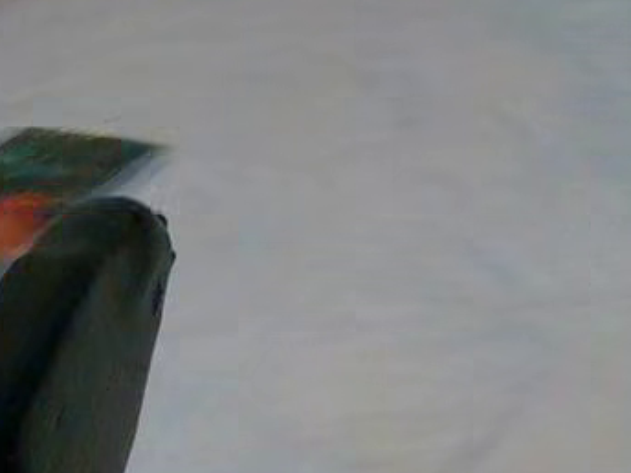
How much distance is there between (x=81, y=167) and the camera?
1.747 ft

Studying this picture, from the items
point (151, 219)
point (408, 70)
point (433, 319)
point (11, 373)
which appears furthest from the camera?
point (408, 70)

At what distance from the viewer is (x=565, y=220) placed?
41.2 cm

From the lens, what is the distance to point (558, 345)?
33.3 centimetres

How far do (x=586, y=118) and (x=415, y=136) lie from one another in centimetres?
12.1

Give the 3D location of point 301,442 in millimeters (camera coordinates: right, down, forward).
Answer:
(-5, 83, 310)

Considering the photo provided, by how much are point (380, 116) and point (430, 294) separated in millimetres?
221

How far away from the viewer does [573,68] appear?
0.591 meters

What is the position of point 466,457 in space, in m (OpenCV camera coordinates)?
(0.059, 0.085, 0.294)

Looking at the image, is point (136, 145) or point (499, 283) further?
point (136, 145)

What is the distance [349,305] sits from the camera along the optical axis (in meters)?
0.375

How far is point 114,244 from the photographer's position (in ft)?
0.284

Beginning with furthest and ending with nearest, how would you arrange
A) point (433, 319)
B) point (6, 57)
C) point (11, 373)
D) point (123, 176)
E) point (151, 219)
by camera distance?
point (6, 57) > point (123, 176) > point (433, 319) > point (151, 219) > point (11, 373)

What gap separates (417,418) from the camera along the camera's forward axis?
1.019 ft

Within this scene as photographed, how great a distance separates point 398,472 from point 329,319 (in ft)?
0.307

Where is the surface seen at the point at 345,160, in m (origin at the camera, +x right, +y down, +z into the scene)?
(0.021, -0.052, 0.506)

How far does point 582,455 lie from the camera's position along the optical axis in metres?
0.288

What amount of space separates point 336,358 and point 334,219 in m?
0.119

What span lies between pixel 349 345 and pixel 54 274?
0.280 m

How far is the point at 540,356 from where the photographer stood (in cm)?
33.0

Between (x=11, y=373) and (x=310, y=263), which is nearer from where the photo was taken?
(x=11, y=373)

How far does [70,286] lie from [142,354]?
0.024 m

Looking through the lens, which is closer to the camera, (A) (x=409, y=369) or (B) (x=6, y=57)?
(A) (x=409, y=369)
